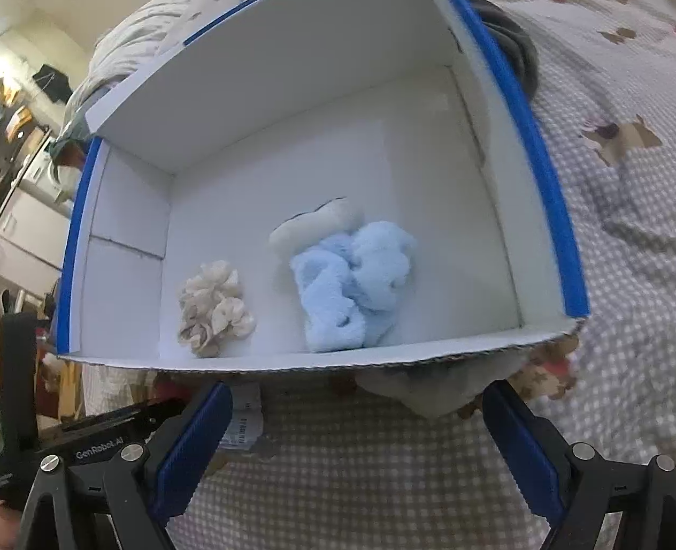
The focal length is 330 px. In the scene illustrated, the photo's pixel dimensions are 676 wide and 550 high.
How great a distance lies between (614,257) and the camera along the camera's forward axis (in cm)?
15.7

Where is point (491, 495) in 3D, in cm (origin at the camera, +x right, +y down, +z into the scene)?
(7.2, 10.5, 11.9)

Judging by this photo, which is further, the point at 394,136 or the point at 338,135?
the point at 338,135

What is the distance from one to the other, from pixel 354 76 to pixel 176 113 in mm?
168

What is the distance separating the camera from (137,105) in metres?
0.236

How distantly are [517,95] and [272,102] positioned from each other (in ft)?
0.786

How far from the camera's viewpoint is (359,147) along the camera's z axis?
0.246 m

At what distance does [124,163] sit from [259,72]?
0.182 m

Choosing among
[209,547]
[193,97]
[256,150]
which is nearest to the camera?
[209,547]

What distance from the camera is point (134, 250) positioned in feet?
0.968

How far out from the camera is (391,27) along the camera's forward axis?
192mm

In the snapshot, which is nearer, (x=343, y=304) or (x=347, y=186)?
(x=343, y=304)

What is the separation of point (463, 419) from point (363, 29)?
0.267 metres

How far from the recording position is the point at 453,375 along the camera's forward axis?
0.154 metres

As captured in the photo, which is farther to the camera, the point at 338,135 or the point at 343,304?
the point at 338,135

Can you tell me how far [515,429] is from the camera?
7.8cm

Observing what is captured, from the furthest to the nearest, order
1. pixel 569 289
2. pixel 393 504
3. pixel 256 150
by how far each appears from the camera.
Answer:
pixel 256 150 > pixel 393 504 > pixel 569 289

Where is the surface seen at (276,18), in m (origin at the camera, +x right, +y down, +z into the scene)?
(-0.047, -0.184, 0.180)

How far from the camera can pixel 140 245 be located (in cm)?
30.2

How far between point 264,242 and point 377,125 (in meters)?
0.132

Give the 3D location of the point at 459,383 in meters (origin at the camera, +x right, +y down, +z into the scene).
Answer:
(0.060, 0.054, 0.151)

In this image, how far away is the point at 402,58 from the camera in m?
0.221

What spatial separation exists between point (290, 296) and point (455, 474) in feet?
0.539
